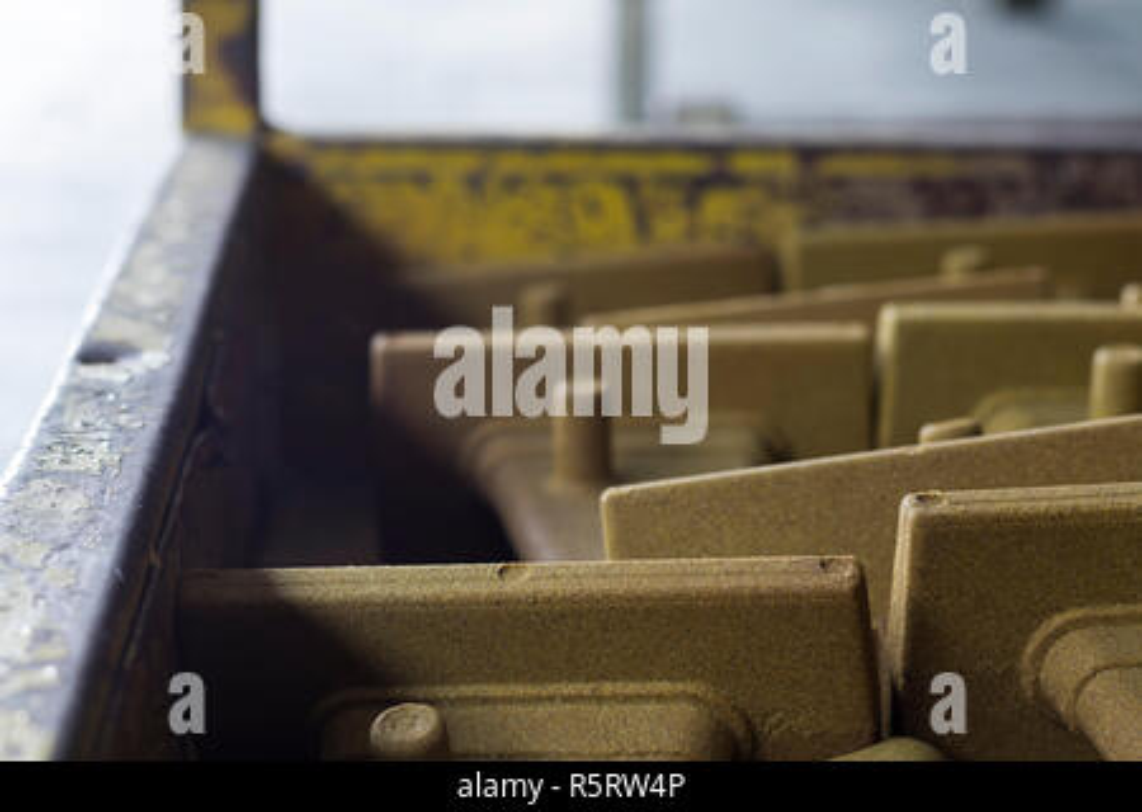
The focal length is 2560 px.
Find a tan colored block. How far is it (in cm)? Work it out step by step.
Pixel: (541, 655)
Endpoints: (186, 650), (871, 661)
Size in pixels = √((871 − 186)² + (661 − 650)²) = 685 px
Physical size ≈ 41.0 cm
Depth = focal length × physical size ÷ size in pixels = 2560 × 41.0 ÷ 685 = 153.2 cm
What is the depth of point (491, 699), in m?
1.535
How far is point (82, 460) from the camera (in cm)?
156.6
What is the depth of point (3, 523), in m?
1.479
